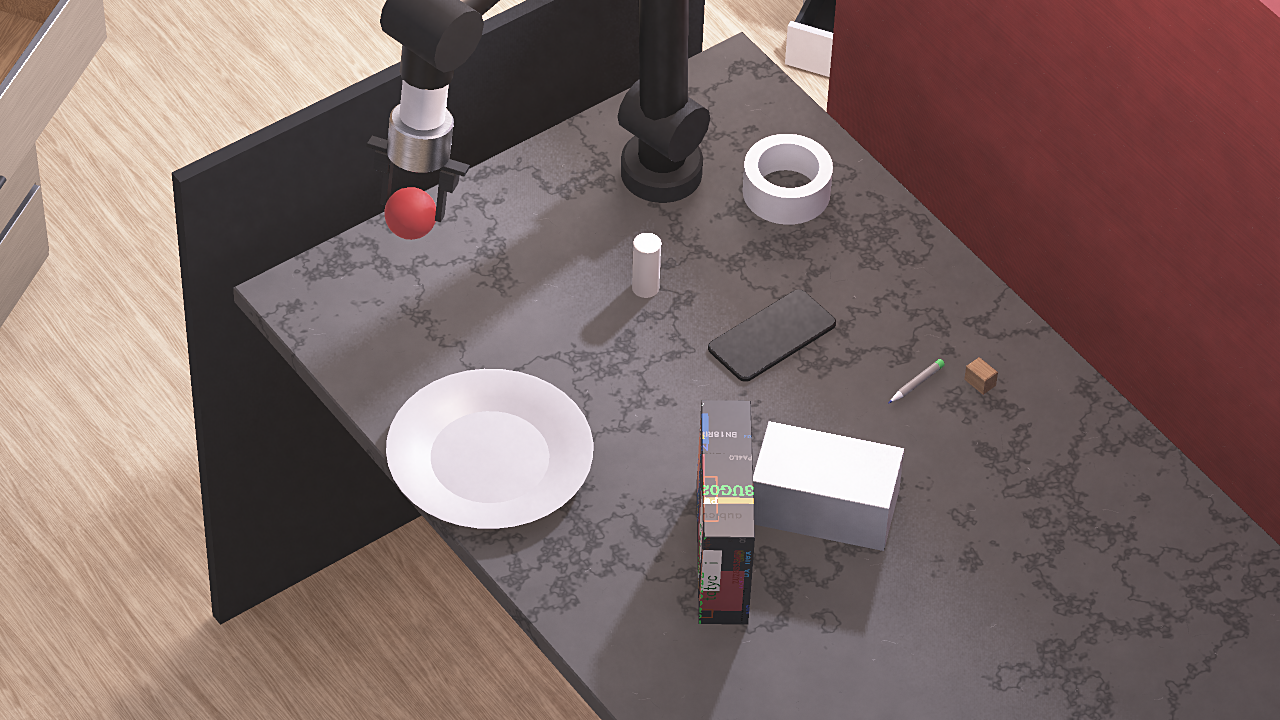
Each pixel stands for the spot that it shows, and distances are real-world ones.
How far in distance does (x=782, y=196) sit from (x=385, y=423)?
0.581 m

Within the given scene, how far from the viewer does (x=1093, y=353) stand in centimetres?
505.8

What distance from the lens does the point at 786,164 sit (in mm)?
4927

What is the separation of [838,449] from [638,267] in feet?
1.247

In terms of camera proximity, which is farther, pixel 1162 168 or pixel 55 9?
pixel 55 9

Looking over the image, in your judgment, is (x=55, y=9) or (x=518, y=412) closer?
(x=518, y=412)

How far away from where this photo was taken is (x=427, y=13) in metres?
4.293

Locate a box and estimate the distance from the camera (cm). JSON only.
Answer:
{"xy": [725, 512], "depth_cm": 437.0}

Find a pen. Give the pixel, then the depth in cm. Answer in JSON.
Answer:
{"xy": [918, 380], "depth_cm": 470.1}

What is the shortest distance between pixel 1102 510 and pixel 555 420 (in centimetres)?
64.8

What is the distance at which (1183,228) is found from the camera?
475.0 cm

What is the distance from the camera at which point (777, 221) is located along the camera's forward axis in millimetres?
4872

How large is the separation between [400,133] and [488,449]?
43.2 cm

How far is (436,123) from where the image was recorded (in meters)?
4.398

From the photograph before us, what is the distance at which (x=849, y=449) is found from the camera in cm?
453.9

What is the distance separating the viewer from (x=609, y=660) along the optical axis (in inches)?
174.46

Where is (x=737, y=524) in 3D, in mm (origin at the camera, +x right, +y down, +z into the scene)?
(108, 182, 4359)

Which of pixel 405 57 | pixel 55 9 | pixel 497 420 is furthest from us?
pixel 55 9

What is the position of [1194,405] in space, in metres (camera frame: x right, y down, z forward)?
(0.690, 0.057, 4.911)
